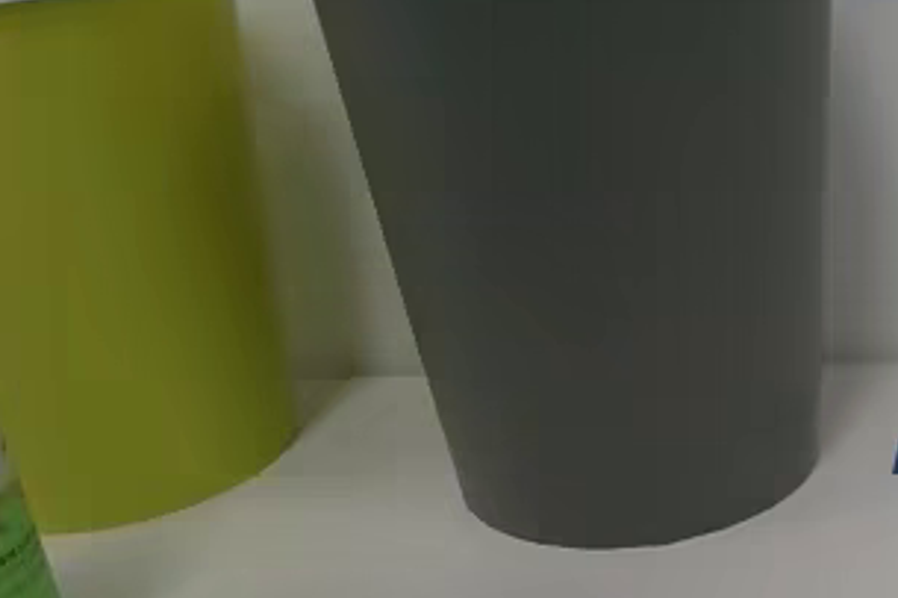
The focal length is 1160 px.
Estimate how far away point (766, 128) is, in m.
0.39
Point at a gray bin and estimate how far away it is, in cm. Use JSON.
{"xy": [599, 207], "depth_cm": 38.5}
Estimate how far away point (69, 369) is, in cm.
48.7
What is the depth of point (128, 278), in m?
0.49
